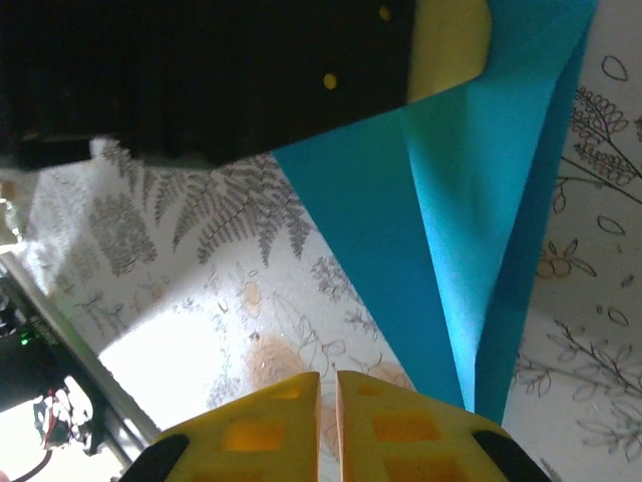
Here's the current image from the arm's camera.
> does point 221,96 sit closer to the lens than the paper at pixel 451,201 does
Yep
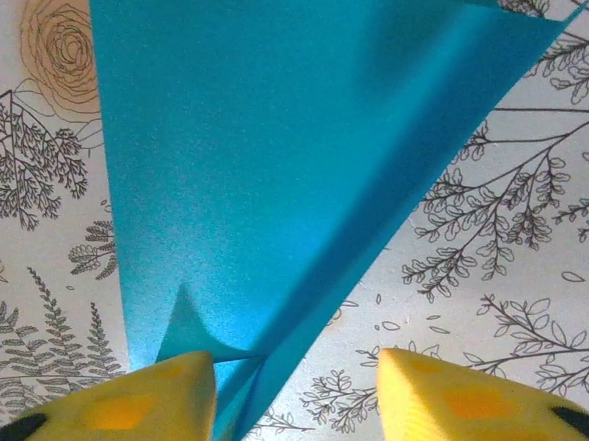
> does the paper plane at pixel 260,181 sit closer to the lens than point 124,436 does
Nope
